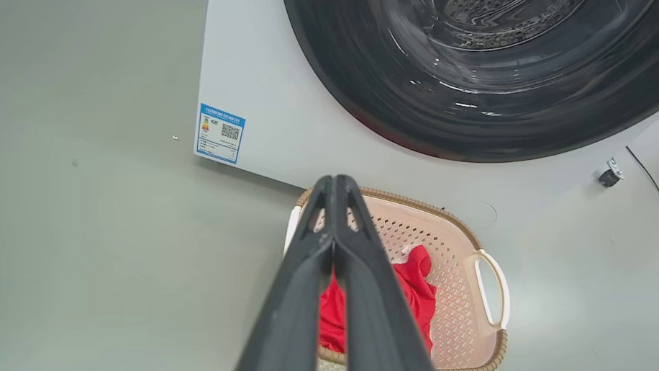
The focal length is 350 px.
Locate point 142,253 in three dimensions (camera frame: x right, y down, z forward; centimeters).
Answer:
(-26.0, 9.6, 48.8)

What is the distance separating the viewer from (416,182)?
57.5 cm

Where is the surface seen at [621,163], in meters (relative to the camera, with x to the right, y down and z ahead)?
(1.146, -0.084, 1.321)

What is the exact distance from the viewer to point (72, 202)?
1.608ft

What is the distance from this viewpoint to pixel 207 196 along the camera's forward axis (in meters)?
0.585

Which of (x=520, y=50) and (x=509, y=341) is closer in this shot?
(x=520, y=50)

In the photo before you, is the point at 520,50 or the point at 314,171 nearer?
the point at 520,50

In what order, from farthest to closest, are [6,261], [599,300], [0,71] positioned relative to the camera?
[599,300], [0,71], [6,261]

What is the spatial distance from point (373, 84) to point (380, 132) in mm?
70

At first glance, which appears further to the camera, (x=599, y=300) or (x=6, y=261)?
(x=599, y=300)

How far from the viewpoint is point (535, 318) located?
0.715 m

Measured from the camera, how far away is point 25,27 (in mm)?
649

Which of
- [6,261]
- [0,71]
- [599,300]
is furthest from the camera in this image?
[599,300]

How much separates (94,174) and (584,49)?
2.289ft

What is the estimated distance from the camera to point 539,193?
1.843ft

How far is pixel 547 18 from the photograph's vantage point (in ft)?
1.352

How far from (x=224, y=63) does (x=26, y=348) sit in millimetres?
402

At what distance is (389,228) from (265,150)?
0.767 ft

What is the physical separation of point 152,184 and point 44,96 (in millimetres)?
248

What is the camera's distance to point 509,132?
17.84 inches

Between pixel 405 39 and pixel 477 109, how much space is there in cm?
13.0

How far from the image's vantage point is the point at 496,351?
16.73 inches

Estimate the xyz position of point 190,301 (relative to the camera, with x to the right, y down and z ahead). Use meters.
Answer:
(-0.188, 0.157, 0.475)
